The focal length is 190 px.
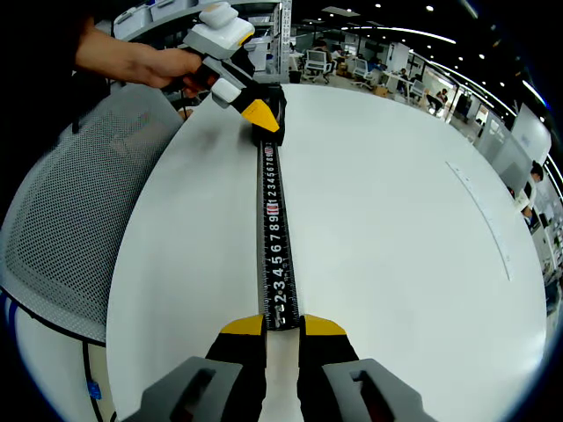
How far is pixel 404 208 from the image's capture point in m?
0.193

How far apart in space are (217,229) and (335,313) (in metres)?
0.126

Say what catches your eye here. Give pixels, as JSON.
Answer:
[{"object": "grey mesh chair", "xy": [79, 211]}]

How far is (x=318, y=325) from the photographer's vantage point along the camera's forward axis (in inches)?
3.52

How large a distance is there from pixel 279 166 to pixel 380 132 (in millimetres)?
257

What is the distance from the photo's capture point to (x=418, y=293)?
0.135m

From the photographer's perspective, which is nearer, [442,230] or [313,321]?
[313,321]

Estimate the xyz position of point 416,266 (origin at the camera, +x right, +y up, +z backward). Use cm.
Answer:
(13.4, -4.3, -15.0)

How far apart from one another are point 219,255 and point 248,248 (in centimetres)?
2.6

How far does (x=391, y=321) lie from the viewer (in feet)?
0.401

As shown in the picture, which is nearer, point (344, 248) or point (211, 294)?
point (211, 294)

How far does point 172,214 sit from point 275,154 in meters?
0.141

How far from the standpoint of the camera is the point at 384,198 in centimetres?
20.0

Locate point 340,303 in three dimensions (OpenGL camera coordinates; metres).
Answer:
(0.045, -0.063, -0.133)

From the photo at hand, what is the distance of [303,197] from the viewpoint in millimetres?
193

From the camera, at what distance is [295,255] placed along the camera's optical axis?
0.511 feet

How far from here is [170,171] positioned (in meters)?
0.217
